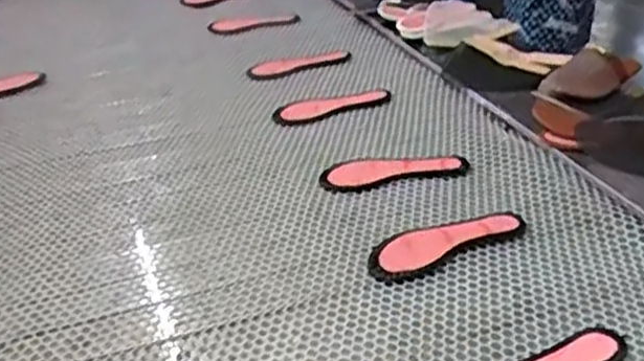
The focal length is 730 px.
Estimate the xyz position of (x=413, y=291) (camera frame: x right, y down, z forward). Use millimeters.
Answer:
(113, 138, 909)

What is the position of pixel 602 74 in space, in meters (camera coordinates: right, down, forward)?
(0.502, -0.189, 1.305)

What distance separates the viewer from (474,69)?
1.455 m

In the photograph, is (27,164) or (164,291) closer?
(164,291)

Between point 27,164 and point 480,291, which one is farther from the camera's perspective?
point 27,164

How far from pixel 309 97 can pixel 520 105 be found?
1.309 ft

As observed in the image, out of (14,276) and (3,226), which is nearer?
(14,276)

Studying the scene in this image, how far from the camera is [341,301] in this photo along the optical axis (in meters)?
0.900

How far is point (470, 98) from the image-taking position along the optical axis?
1.344 m

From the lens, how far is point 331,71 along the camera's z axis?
151.5 cm

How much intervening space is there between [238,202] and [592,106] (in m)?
0.617

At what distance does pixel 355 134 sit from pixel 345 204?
0.679 ft

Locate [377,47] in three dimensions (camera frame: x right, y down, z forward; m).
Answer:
(0.122, -0.293, 1.611)

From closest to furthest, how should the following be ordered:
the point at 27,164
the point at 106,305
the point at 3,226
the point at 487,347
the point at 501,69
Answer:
the point at 487,347 < the point at 106,305 < the point at 3,226 < the point at 27,164 < the point at 501,69

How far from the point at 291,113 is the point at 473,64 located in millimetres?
403

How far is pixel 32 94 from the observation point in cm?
151.3

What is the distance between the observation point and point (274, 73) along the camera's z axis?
5.011 ft

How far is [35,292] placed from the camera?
37.62 inches

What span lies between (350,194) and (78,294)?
0.411 metres

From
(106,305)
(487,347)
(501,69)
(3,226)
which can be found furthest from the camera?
(501,69)

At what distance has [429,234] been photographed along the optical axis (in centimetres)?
99.7

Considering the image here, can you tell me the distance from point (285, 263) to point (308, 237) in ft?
0.227

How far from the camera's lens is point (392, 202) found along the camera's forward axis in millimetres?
1073
